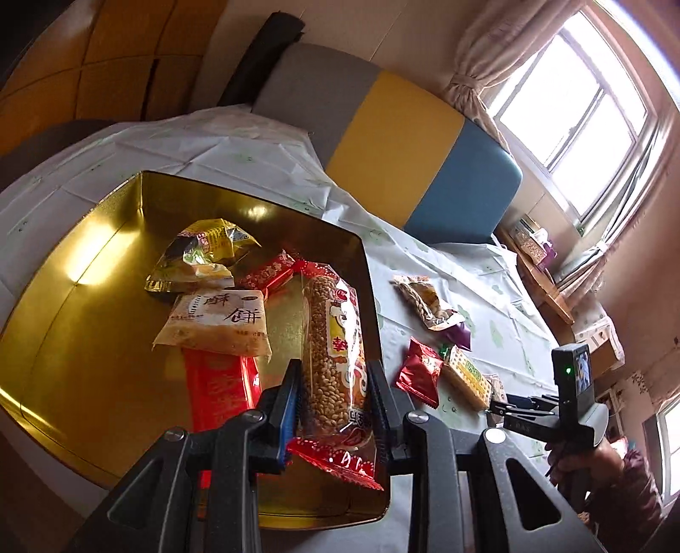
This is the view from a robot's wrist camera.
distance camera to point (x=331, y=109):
30.1 inches
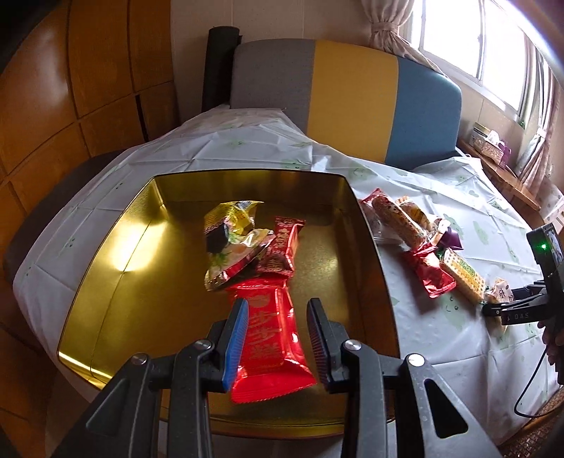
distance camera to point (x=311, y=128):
33.2 inches
